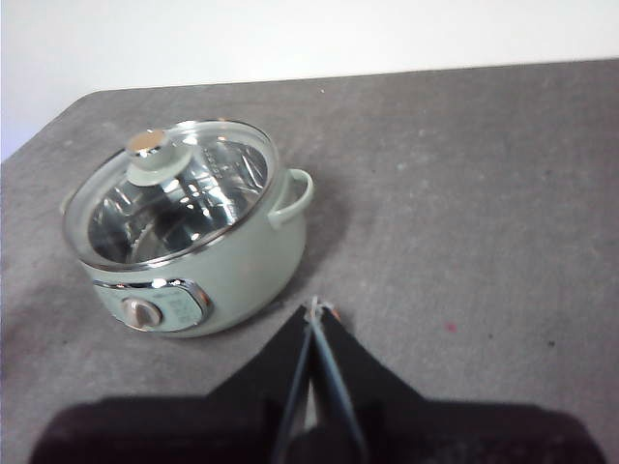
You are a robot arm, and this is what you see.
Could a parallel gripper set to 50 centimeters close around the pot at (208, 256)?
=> Yes.
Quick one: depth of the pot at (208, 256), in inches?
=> 15.4
